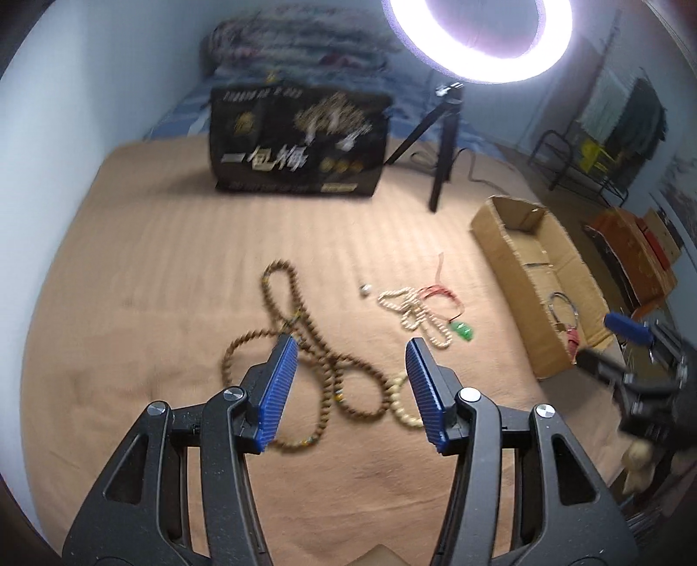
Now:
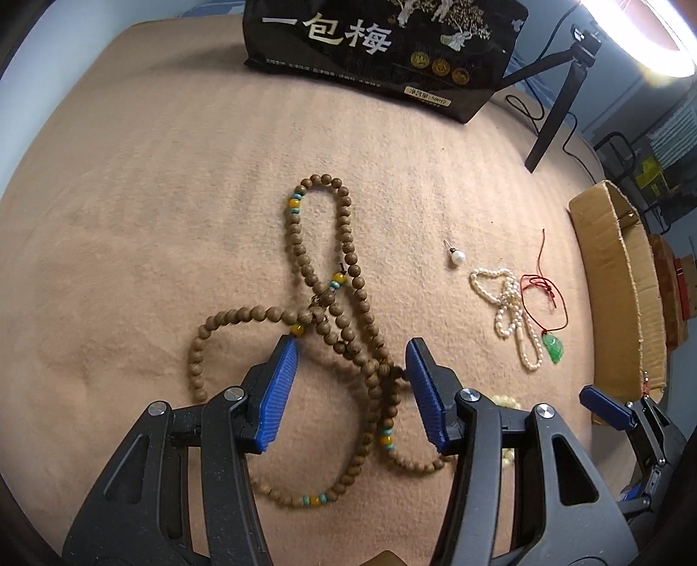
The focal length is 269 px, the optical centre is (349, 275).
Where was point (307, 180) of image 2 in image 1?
[271, 265]
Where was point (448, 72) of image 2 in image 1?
[347, 167]
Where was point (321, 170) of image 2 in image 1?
[278, 257]
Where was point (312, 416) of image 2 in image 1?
[294, 388]
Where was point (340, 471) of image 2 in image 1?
[315, 419]
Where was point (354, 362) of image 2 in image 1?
[314, 357]
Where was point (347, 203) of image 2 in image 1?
[295, 274]
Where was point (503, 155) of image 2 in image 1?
[404, 210]
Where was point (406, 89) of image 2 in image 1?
[323, 187]
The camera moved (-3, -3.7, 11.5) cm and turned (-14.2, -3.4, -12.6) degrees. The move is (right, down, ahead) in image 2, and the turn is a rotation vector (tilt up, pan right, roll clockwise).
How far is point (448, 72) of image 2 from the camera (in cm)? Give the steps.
Match in image 1: (347, 167)
Lens distortion: too large to triangulate
Estimated depth: about 17.7 cm
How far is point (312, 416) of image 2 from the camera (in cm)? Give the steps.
Match in image 1: (294, 388)
Lens distortion: too large to triangulate
Estimated depth: about 11.6 cm
